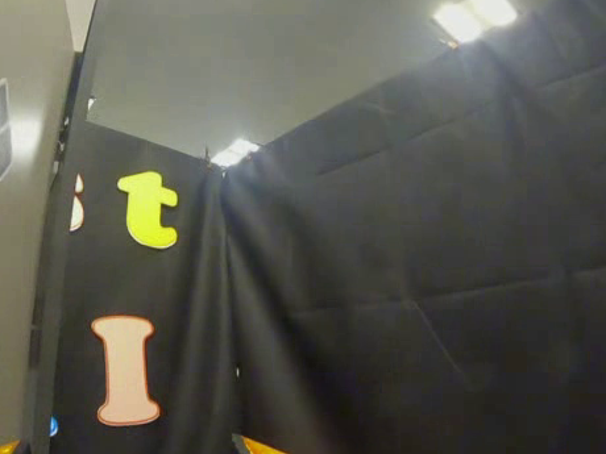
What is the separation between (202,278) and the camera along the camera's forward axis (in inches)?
42.74

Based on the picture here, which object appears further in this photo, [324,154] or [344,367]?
[324,154]

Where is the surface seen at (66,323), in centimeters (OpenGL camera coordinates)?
(-48.1, -22.9, -74.7)

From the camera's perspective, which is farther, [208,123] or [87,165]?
[208,123]

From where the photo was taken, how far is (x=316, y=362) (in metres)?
0.890

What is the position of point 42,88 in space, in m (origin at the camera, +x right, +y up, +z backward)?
(-0.185, 0.128, -0.260)

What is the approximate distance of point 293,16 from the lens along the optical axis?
158.6cm

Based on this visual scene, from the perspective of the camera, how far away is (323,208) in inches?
39.97

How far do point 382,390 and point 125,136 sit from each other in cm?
100.4

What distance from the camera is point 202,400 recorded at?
0.927 metres

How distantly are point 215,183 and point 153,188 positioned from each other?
0.797 feet

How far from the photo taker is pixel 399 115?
3.093ft

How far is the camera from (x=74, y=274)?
2.653ft

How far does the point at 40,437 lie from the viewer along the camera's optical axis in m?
0.228

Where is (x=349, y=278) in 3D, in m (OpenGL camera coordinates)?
(0.106, -0.121, -0.908)

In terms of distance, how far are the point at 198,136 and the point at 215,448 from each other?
3.781 ft

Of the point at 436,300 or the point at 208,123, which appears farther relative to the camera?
the point at 208,123

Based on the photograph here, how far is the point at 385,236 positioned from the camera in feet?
2.898

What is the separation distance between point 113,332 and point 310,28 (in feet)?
5.100

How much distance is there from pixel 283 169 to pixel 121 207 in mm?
454

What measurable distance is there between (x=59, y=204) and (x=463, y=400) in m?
0.720

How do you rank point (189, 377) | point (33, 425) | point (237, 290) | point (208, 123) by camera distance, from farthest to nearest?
point (208, 123), point (237, 290), point (189, 377), point (33, 425)

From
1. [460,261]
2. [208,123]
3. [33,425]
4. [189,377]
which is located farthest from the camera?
[208,123]
